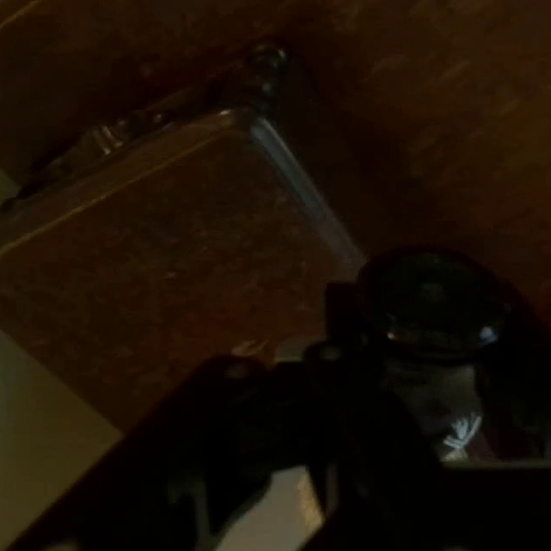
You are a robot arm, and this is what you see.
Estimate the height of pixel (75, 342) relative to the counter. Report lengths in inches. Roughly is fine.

5

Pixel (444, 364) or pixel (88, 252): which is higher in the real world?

pixel (444, 364)

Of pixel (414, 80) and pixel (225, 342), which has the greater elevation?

pixel (225, 342)

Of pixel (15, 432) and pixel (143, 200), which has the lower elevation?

pixel (15, 432)

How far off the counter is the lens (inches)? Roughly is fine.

15

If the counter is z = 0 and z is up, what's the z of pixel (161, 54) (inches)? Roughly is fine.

0

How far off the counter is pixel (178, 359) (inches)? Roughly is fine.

5

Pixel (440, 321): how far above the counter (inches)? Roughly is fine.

11

